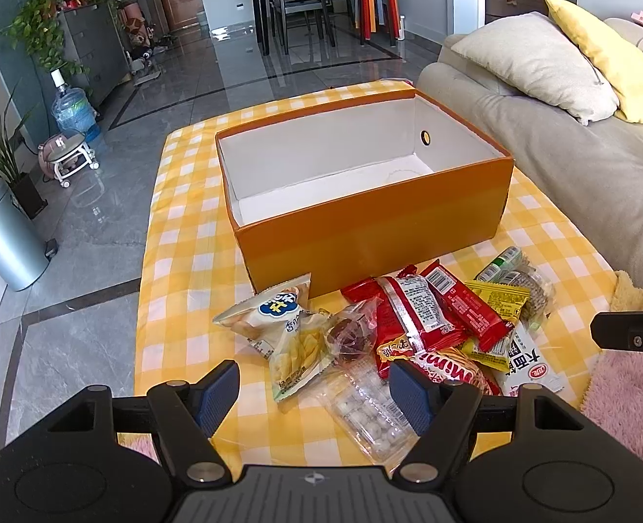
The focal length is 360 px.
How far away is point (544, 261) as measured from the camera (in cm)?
37.4

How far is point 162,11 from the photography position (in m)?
4.233

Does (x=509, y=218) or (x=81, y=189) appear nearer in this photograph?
(x=509, y=218)

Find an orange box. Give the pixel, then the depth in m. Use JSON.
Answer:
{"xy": [375, 243], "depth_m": 0.351}

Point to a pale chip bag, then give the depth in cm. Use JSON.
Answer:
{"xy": [264, 315], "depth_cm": 29.1}

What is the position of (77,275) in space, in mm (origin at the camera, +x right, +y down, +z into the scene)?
(-858, 37, 1068)

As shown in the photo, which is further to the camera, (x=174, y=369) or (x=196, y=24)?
(x=196, y=24)

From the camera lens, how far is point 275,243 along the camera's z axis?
31.2 cm

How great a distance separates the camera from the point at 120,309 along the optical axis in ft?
3.067

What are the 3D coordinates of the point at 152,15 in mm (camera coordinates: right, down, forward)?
(-2431, -3642, 3991)

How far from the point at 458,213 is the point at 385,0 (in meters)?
2.747

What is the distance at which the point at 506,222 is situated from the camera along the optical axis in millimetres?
425

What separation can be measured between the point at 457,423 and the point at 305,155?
0.464m

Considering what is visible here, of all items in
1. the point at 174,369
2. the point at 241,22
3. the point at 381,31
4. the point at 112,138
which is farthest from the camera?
the point at 241,22

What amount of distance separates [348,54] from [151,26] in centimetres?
358.2

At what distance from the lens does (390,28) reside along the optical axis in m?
2.444

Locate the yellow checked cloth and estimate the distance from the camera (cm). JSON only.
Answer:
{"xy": [186, 257], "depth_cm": 44.3}

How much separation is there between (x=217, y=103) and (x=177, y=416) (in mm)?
2224

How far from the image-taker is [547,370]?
10.97 inches

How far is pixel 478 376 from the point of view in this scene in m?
0.253
